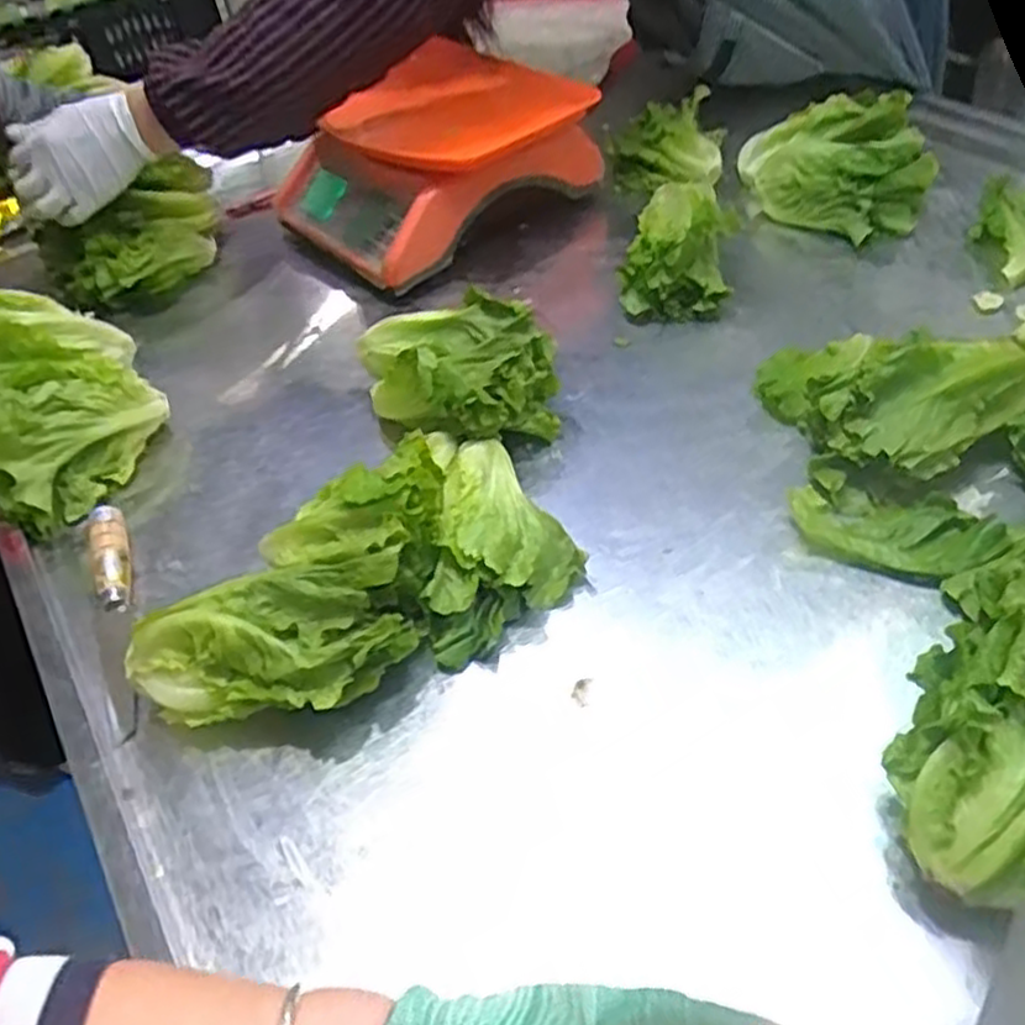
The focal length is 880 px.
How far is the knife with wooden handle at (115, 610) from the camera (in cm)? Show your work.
Endpoints: (104, 505), (130, 740)
True size ≈ 16.4 cm
Size in the image = √((130 - 104)² + (740 - 505)²) = 236 px
Distance = focal length · true size / size in the image = 880 · 16.4 / 236 = 61.2 cm
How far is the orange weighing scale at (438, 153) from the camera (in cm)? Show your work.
Endpoints: (310, 243), (594, 85)
True size ≈ 35.3 cm
Size in the image = √((594 - 310)² + (243 - 85)²) = 325 px
Distance = focal length · true size / size in the image = 880 · 35.3 / 325 = 95.6 cm
